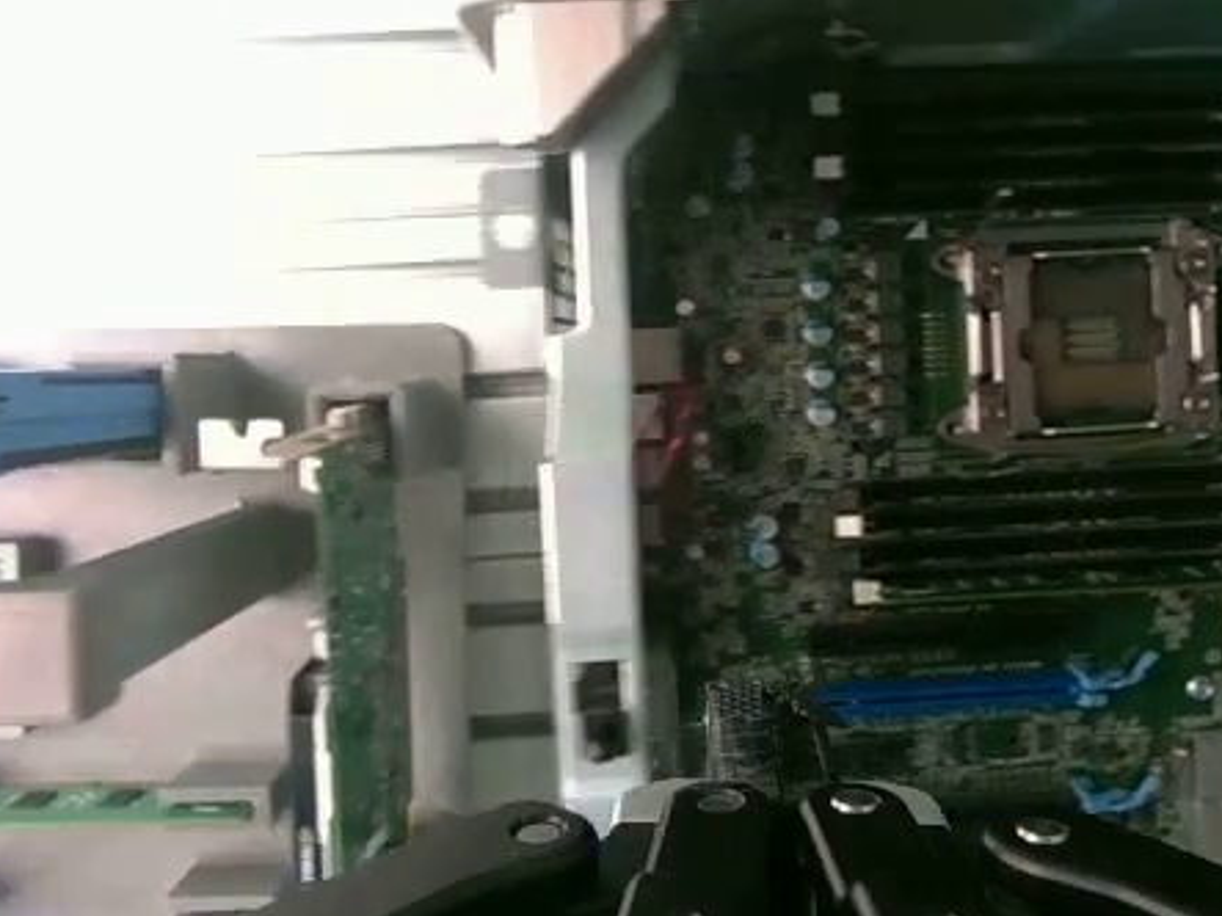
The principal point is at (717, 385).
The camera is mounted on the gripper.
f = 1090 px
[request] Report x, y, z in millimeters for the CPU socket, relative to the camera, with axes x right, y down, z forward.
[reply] [125, -22, 362]
